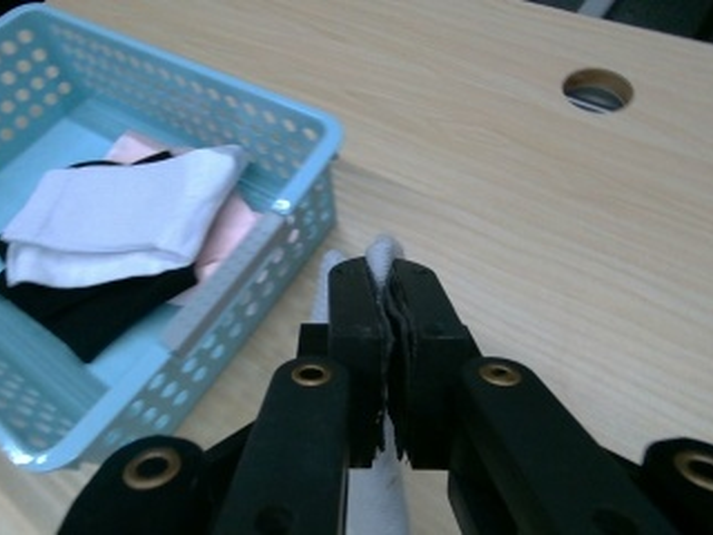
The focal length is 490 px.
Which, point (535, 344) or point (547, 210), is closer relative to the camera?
point (535, 344)

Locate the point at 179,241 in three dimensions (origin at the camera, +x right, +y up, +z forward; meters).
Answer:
(-0.104, 0.015, 0.281)

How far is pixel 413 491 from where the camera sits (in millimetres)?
241

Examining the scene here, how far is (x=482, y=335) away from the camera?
0.279 metres

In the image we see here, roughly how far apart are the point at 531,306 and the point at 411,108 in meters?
0.179

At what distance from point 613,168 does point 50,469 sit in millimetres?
356

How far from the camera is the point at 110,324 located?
0.930ft

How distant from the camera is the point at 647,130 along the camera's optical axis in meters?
0.344

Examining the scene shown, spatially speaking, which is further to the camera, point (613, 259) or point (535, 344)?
point (613, 259)

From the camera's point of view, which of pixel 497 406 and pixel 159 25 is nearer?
pixel 497 406

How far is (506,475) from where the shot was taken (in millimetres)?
57

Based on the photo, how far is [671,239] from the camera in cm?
30.0

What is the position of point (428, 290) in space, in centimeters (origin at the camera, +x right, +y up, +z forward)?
(1.4, -0.4, 9.4)

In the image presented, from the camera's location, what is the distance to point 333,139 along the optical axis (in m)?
0.250

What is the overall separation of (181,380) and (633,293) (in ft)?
0.839

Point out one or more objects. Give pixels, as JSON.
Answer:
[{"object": "basket", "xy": [295, 206]}, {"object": "cloth", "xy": [382, 255]}]

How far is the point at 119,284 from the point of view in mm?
294

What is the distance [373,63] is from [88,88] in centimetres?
23.9
